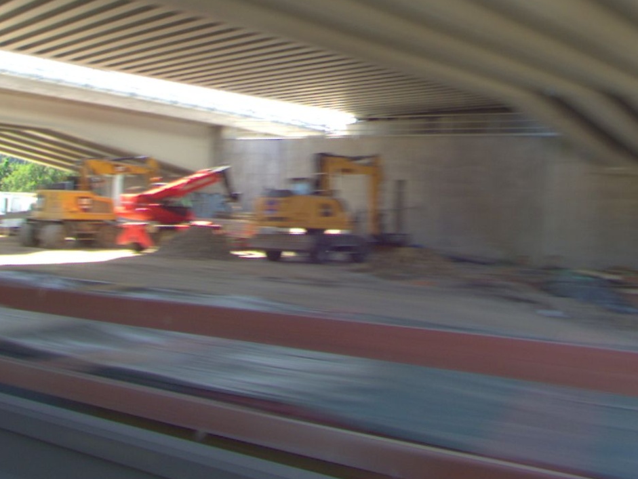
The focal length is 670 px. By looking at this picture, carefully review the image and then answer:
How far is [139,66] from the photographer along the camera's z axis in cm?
2582

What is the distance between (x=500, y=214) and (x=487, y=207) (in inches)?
26.0

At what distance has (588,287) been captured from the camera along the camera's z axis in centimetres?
2033

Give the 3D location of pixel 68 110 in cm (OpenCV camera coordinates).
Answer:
(-1231, -611, 3202)

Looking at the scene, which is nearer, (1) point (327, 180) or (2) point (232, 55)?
(2) point (232, 55)

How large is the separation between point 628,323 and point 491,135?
1540 centimetres

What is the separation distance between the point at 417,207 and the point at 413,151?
2597 mm

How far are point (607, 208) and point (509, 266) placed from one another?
4525 mm

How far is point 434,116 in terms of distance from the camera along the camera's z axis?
31357 mm

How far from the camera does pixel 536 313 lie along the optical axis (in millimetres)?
14692

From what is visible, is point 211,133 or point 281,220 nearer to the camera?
point 281,220

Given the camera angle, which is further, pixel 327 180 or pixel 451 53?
pixel 327 180

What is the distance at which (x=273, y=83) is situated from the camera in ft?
90.4

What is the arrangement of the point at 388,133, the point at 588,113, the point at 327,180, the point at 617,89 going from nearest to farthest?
the point at 617,89, the point at 588,113, the point at 327,180, the point at 388,133

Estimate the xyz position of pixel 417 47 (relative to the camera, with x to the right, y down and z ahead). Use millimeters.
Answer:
(2113, -3954, 14093)

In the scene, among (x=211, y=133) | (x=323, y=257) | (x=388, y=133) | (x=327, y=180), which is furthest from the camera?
(x=211, y=133)

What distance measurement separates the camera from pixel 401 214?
3222 centimetres

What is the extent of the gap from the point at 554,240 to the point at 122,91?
72.8 feet

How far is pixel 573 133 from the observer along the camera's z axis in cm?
2337

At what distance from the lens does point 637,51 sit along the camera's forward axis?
13297mm

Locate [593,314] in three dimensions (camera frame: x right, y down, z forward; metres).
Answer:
(6.52, 1.69, 16.21)

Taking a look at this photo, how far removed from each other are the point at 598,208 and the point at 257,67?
15.0 metres

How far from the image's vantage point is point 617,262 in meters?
27.4
